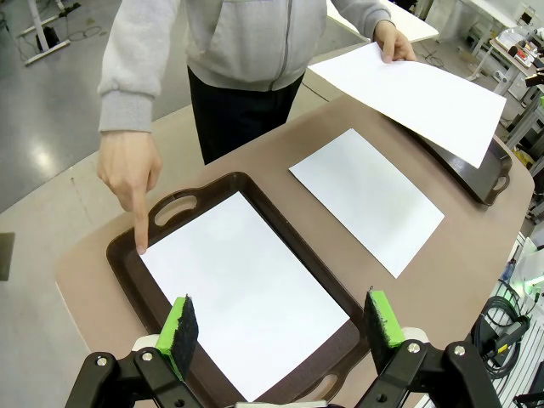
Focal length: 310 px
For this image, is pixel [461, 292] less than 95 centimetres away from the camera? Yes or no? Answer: Yes
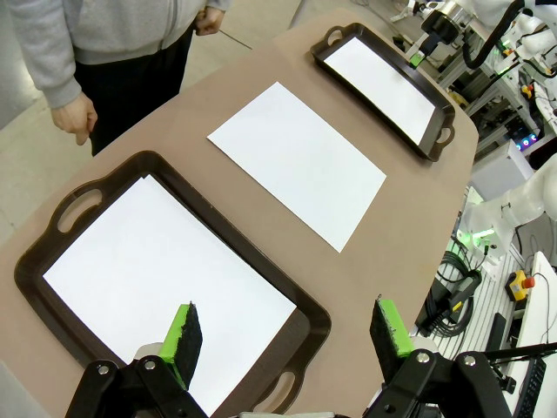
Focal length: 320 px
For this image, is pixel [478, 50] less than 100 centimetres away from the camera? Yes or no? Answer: No
